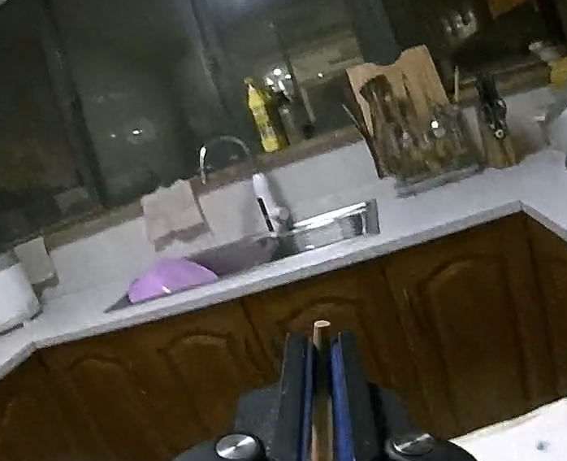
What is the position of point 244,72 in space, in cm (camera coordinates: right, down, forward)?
(-15.1, -58.5, 180.2)

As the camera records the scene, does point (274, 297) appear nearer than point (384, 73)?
Yes

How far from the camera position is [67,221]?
6.557ft

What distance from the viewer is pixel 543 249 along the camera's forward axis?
0.996 m

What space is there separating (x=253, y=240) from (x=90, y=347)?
2.126 ft

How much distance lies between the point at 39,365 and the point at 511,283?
1355mm

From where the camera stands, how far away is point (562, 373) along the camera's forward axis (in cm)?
106.0

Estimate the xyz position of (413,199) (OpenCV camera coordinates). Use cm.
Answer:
(38.0, -9.0, 142.9)

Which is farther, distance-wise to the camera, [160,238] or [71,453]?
[160,238]

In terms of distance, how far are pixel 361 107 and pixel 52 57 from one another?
1.389 metres

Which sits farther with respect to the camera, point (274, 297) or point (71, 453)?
point (71, 453)

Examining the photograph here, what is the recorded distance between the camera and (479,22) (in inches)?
63.02

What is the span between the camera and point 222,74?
5.957ft

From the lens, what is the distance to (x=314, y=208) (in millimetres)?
1674

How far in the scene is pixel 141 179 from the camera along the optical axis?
6.410 feet

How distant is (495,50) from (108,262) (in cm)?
166.1

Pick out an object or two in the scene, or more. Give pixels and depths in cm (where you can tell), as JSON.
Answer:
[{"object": "sink", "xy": [305, 233]}, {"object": "purple bowl", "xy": [171, 278], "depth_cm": 146.6}]

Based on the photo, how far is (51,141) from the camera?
2001 millimetres
